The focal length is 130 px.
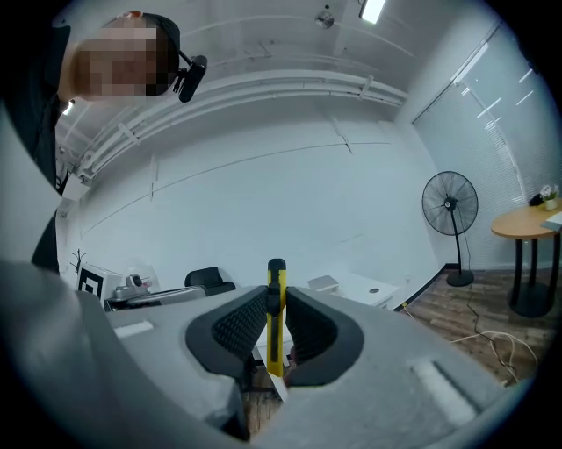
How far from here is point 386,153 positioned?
140.7 cm

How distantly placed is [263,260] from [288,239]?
0.949 ft

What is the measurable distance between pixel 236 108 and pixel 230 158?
35.61 inches

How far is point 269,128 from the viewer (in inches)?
55.18

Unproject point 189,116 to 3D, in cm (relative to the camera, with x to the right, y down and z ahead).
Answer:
(-94.9, -110.8, 100.6)

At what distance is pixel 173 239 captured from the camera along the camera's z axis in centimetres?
113.1

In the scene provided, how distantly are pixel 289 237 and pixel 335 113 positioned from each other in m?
1.859

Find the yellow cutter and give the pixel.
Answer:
(277, 269)

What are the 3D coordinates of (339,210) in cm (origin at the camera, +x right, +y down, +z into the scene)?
(58.8, -10.7, 124.6)

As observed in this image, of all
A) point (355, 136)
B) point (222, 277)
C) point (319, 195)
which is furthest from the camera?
point (355, 136)

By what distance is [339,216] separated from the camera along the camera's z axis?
1.236m

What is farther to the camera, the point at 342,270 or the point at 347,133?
the point at 347,133

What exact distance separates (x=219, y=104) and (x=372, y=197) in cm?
194.7

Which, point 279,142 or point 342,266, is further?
point 279,142

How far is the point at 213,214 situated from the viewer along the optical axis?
119.4 centimetres

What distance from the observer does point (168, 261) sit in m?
1.091

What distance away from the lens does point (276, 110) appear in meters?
1.471

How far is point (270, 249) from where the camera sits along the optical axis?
1.164 m
